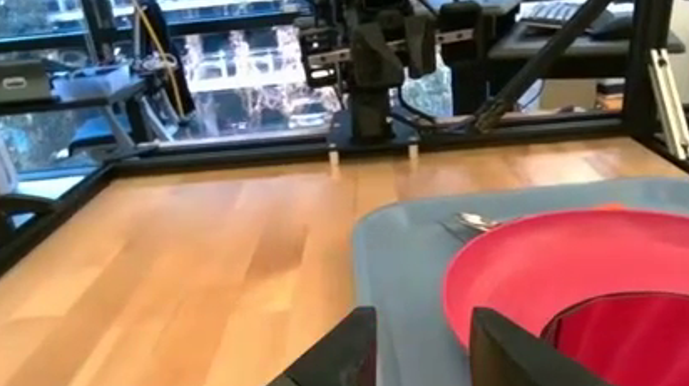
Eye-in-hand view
* **real distance the surface at (686, 268) to the surface at (173, 304):** 40.9 centimeters
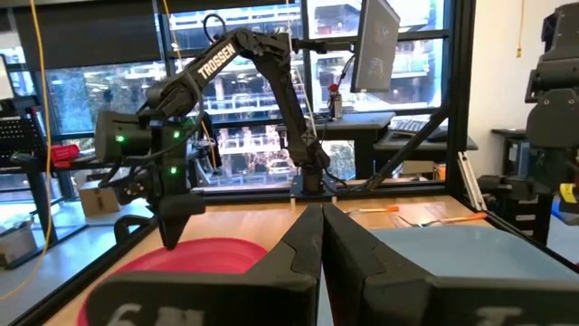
* **real distance the surface at (93, 94) to the surface at (507, 198):** 354.8 centimeters
